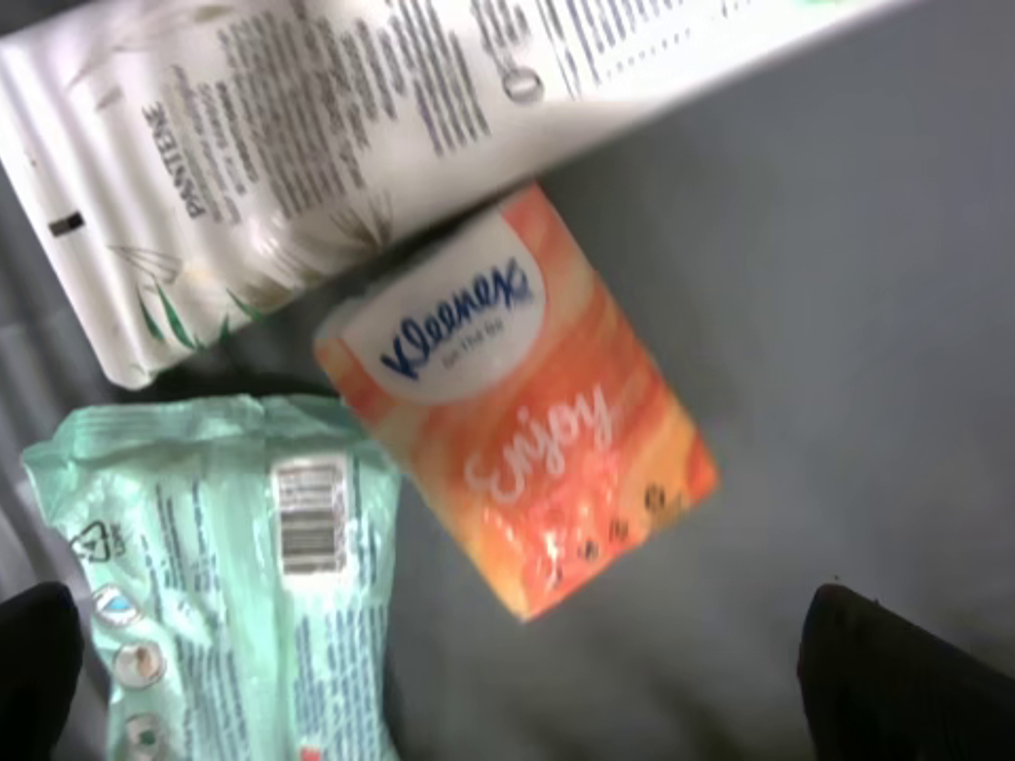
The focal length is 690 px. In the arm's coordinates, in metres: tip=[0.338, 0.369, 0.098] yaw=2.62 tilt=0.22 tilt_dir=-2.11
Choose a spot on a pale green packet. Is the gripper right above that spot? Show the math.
Pale green packet: pixel (220, 497)
Spot straight below the gripper: (426, 507)
Offset right in the picture ≈ -0.043 m
Offset up in the picture ≈ -0.003 m
Picture right, in the arm's axes = (cos(yaw), sin(yaw)) = (cos(2.62), sin(2.62)) = (-0.867, 0.498)
Picture up, in the arm's axes = (-sin(yaw), cos(yaw)) = (-0.498, -0.867)
Move = offset right * picture right + offset up * picture up = -0.043 * (-0.867, 0.498) + (-0.003) * (-0.498, -0.867) = (0.039, -0.019) m
Goal = tip + move = (0.338, 0.369) + (0.039, -0.019) = (0.377, 0.350) m
Distance to move = sqrt(0.039^2 + (-0.019)^2) = 0.043 m
Lined up (within 0.02 m)? 0.043 >= 0.02, so no
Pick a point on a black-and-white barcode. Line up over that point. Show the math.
Black-and-white barcode: pixel (309, 478)
Spot straight below the gripper: (426, 507)
Offset right in the picture ≈ -0.026 m
Offset up in the picture ≈ 0.000 m
Picture right, in the arm's axes = (cos(yaw), sin(yaw)) = (cos(2.62), sin(2.62)) = (-0.867, 0.498)
Picture up, in the arm's axes = (-sin(yaw), cos(yaw)) = (-0.498, -0.867)
Move = offset right * picture right + offset up * picture up = -0.026 * (-0.867, 0.498) + 0.000 * (-0.498, -0.867) = (0.023, -0.013) m
Goal = tip + move = (0.338, 0.369) + (0.023, -0.013) = (0.361, 0.356) m
Distance to move = sqrt(0.023^2 + (-0.013)^2) = 0.026 m
Lined up before the move (within 0.02 m)? 0.026 >= 0.02, so no
